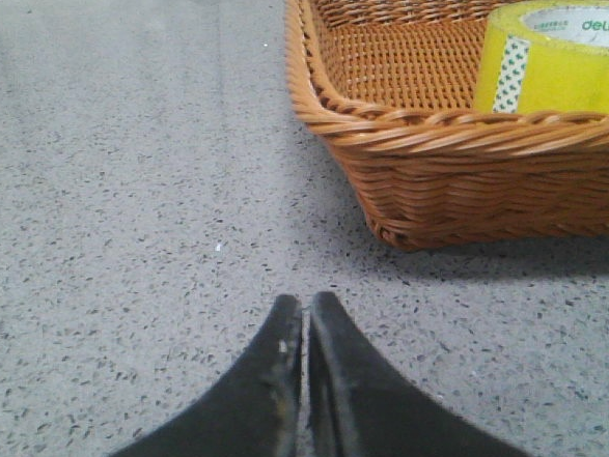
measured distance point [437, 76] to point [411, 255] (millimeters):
173
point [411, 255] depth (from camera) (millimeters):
206
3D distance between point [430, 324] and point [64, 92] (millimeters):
297
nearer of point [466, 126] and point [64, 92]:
point [466, 126]
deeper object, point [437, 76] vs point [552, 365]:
point [437, 76]
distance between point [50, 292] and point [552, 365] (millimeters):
176
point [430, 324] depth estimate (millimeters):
177
